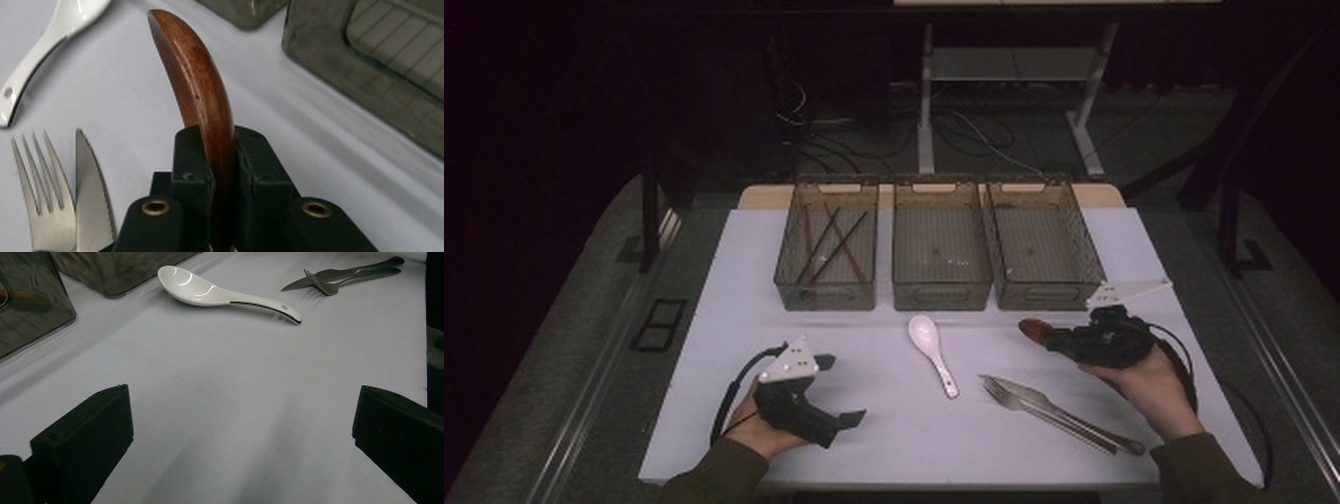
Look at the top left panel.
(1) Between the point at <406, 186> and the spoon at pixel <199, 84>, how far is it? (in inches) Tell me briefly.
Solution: The distance of the spoon at pixel <199, 84> from the point at <406, 186> is about 4.7 in.
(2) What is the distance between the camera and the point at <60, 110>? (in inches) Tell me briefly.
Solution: The distance from the camera to the point at <60, 110> is 7.5 in.
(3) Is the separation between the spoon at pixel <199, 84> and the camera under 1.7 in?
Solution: No.
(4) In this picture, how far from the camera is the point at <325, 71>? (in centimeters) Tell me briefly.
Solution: From the lens, the point at <325, 71> is about 18.2 cm away.
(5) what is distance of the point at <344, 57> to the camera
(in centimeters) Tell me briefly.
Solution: The estimated depth of the point at <344, 57> from the camera is 16.6 cm.
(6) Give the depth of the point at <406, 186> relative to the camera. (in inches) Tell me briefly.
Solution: The point at <406, 186> appears at a camera distance of 6.3 in.
